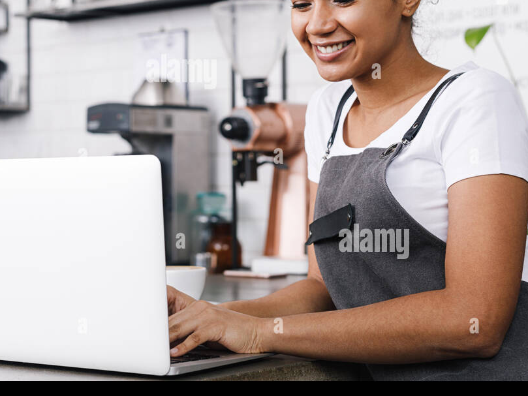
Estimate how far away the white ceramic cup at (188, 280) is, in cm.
134.1
